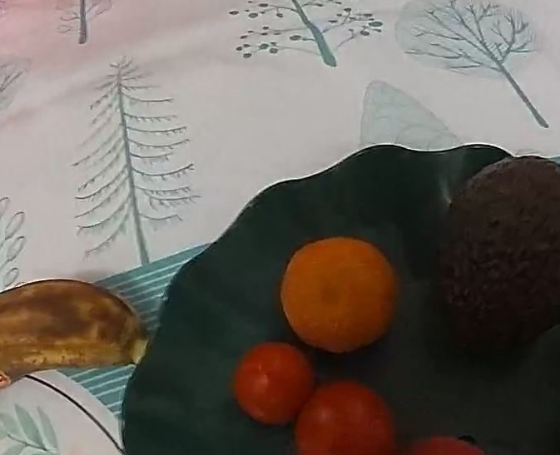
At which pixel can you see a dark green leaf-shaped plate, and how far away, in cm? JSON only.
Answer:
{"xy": [192, 295], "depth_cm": 18.4}

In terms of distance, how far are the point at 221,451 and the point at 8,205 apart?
17.8 centimetres

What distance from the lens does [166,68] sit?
286mm

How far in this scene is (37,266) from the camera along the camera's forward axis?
0.749 ft

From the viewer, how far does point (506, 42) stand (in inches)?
11.01

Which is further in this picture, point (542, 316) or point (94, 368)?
point (94, 368)

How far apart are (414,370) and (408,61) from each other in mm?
177

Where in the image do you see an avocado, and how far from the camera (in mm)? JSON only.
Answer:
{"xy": [523, 254], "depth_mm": 146}

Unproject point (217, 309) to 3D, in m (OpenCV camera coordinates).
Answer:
(-0.023, 0.029, 0.185)

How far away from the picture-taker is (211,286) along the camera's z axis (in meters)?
0.187

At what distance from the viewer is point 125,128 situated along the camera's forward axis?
26.5 cm

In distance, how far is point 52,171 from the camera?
0.843 ft

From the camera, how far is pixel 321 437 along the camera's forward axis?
5.75 inches

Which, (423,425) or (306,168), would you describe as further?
(306,168)

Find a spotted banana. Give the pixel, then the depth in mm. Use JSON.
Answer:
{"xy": [17, 345], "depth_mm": 177}

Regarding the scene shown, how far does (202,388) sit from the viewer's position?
17.4 cm

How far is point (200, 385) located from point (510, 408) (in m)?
0.114

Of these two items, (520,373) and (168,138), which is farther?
(168,138)

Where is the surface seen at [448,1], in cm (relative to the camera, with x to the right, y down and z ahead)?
(10.2, -15.5, 30.4)

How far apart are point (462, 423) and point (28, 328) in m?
0.167
